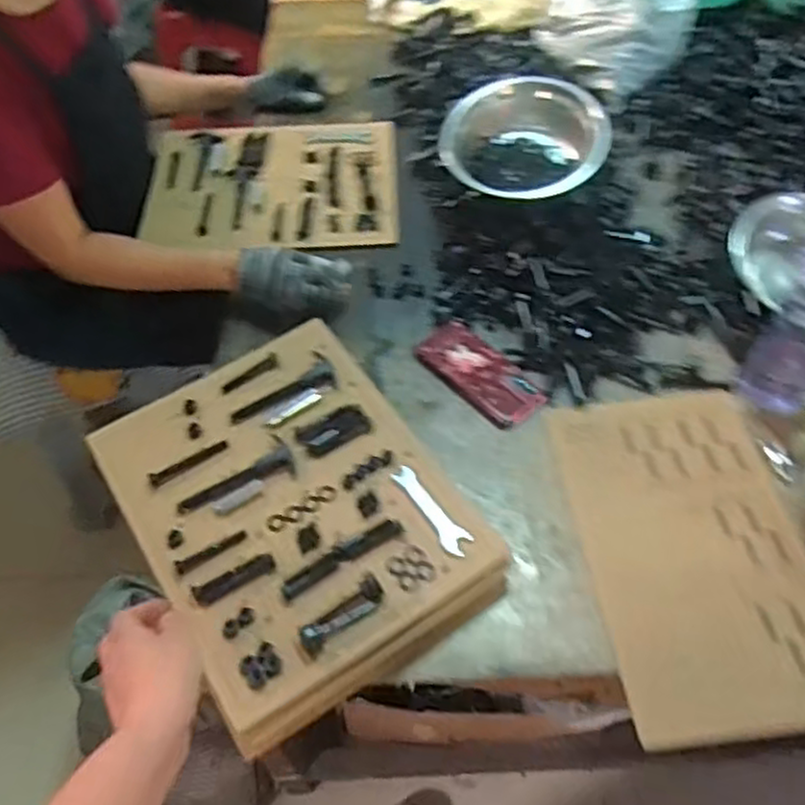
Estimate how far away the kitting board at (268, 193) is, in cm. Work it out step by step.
Edge pixels: (149, 193), (398, 184)
Real size ≈ 40.3 cm
Apparent size = √((398 - 149)² + (193 - 184)²) = 249 px
Focal length ≈ 740 px
Depth = focal length × real size / apparent size = 740 × 40.3 / 249 = 119.8 cm
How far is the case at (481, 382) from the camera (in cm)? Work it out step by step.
Edge pixels: (431, 334), (529, 417)
Real size ≈ 16.5 cm
Apparent size = √((529 - 431)² + (417 - 334)²) = 128 px
Depth = focal length × real size / apparent size = 740 × 16.5 / 128 = 95.4 cm
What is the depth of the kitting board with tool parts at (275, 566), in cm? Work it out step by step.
Edge pixels: (226, 366), (386, 678)
Real size ≈ 37.9 cm
Apparent size = √((386 - 226)² + (678 - 366)²) = 351 px
Depth = focal length × real size / apparent size = 740 × 37.9 / 351 = 79.9 cm
